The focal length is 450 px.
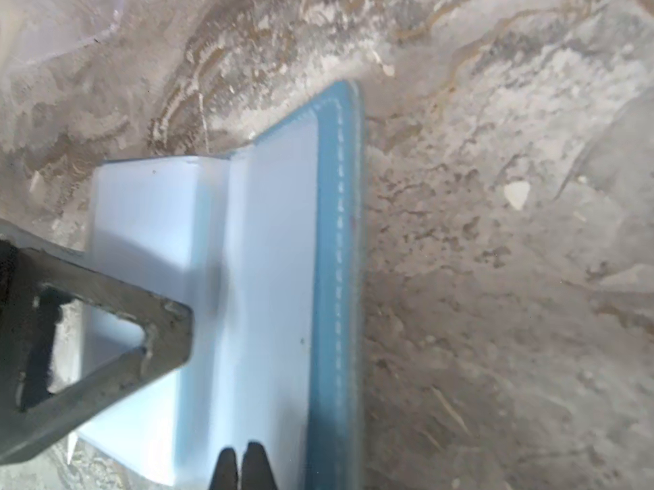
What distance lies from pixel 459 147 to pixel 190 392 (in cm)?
9.6

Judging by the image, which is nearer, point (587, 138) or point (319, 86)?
point (587, 138)

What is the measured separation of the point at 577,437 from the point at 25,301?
156 millimetres

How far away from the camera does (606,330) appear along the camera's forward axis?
0.105 m

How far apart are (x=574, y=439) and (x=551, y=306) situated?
0.081 ft

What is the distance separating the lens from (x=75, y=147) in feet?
0.689

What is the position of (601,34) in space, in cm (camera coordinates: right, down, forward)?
(5.7, -4.3, 10.8)

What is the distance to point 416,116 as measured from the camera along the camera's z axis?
126 mm

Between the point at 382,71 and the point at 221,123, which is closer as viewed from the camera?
the point at 382,71

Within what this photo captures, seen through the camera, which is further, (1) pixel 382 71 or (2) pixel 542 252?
(1) pixel 382 71

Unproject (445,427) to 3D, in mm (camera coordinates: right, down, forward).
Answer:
(26, 40, 117)

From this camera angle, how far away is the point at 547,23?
11.3 cm

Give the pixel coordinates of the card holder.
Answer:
(273, 271)

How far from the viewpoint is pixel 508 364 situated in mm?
112

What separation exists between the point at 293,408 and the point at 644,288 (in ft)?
0.238

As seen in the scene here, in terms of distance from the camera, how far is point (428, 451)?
0.390ft

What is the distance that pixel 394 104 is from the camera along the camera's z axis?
0.129 metres

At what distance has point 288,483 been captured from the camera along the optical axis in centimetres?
9.9
